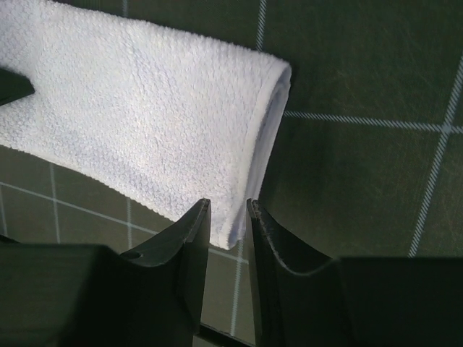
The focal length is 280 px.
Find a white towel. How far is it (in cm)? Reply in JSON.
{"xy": [164, 113], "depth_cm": 19.2}
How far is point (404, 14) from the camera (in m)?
0.14
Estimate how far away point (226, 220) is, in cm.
17.7
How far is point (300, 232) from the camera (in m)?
0.18
